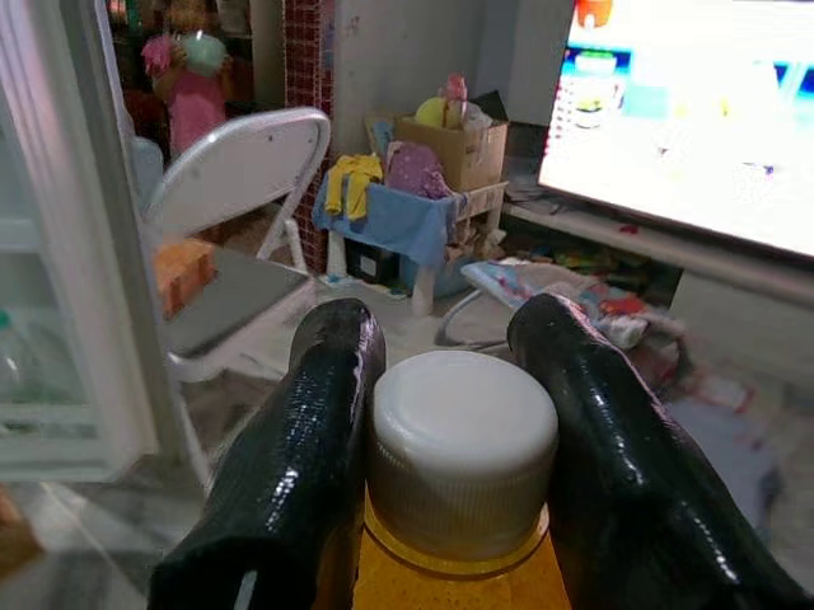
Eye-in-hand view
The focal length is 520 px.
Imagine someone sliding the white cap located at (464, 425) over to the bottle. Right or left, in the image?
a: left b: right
a
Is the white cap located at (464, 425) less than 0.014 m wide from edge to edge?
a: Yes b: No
b
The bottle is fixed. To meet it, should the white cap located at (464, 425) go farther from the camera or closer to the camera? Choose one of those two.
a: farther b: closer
a
